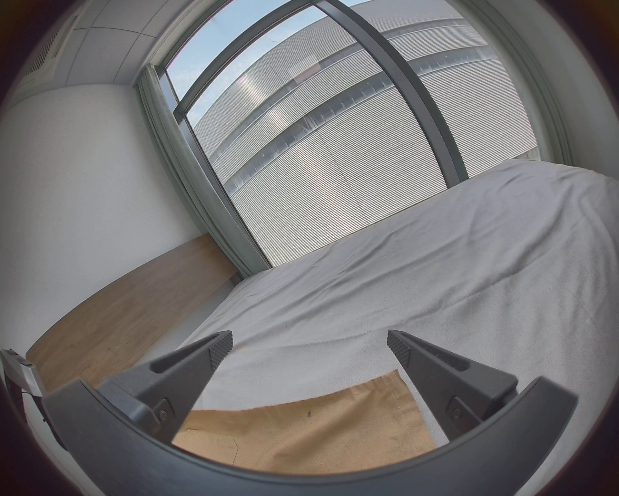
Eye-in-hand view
How far back is the spot at pixel column 210, row 271 relative to the spot at pixel column 447, row 290, as seen by the camera? Give it in cm. Roughly is fine. Say it as you would aloud. Answer: eighty-three centimetres
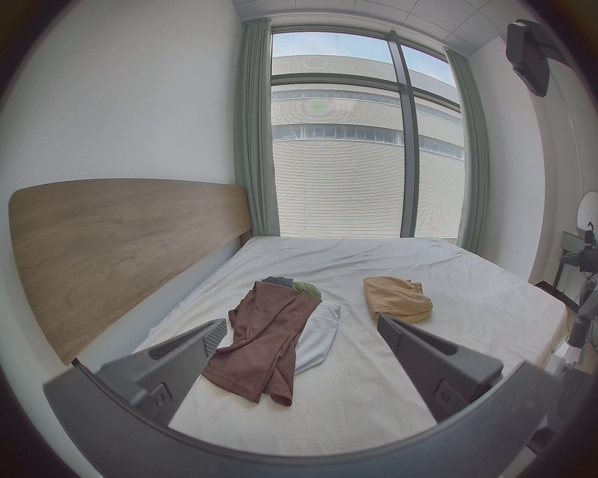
How far back is the spot at pixel column 386, row 235 relative to the spot at pixel column 263, row 308, as seen by the camera? Give it in cm. Roughly is fine. Say it as you would aloud. Answer: one hundred thirteen centimetres
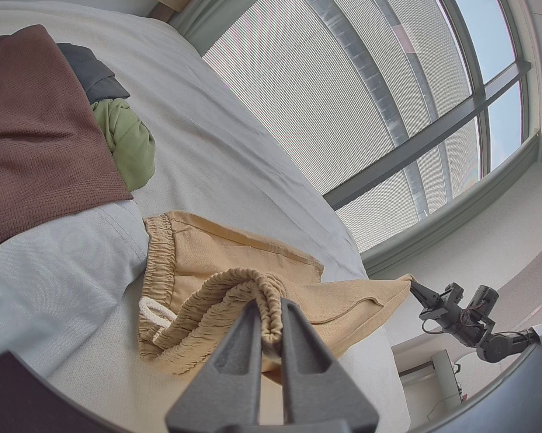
How far back is the spot at pixel column 401, row 196 relative to the spot at pixel column 393, row 55, as seen by the camera? Give it in cm. Roughly is fine. Say it as you would aloud. Answer: fifty-nine centimetres
